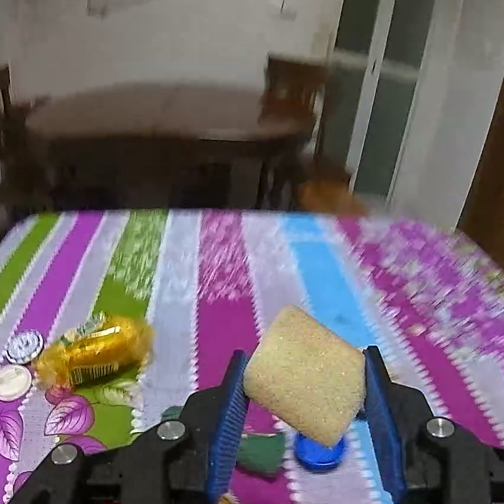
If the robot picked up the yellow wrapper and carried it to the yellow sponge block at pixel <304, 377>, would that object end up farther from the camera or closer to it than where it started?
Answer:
closer
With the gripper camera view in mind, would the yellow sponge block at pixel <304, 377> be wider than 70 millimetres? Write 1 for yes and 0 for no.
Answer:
0
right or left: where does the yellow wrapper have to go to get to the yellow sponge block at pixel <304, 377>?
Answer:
right
